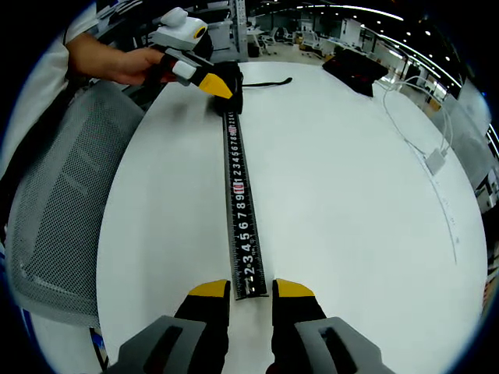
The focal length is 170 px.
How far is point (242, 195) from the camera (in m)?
0.160
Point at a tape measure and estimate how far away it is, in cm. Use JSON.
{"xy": [248, 276], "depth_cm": 12.1}
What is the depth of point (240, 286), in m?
0.117
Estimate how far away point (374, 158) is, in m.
0.201
